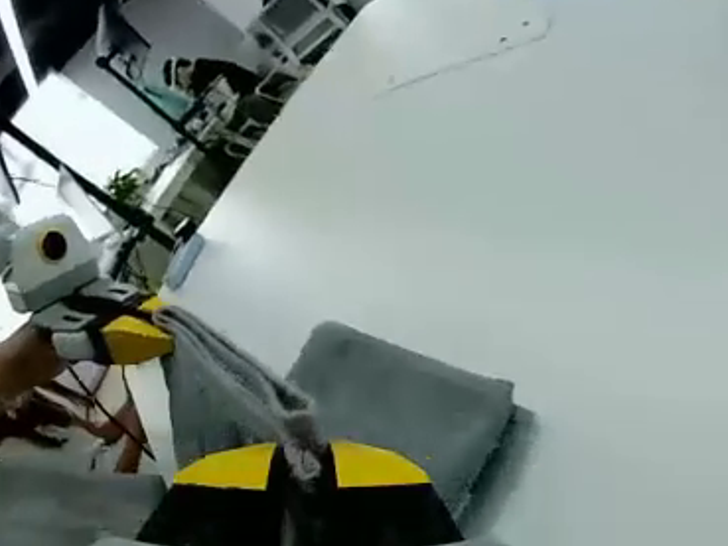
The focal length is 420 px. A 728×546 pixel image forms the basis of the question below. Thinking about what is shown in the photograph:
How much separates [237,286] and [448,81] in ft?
1.209

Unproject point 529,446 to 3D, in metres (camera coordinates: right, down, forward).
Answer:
(0.081, 0.081, 0.174)

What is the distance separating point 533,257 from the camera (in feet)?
0.777

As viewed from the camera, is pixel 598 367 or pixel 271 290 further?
pixel 271 290

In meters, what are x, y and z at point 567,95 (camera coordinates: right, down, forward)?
(0.168, -0.136, 0.284)

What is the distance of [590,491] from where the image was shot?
14.1 centimetres

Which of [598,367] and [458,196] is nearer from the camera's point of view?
[598,367]

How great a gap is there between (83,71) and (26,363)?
16.683 feet

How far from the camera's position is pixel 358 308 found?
329 mm

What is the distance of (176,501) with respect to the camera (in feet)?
0.229

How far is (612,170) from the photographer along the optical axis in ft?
0.727

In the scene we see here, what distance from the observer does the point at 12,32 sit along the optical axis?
1932 mm

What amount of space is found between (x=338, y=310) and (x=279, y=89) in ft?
8.805

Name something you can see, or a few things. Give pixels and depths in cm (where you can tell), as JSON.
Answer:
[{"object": "table", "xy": [663, 172]}, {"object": "towel", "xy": [407, 399], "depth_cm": 22.8}]

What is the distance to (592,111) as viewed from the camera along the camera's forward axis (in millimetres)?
256

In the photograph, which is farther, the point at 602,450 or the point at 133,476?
the point at 133,476

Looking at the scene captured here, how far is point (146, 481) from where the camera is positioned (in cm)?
37.8

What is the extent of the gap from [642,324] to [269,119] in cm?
260.9
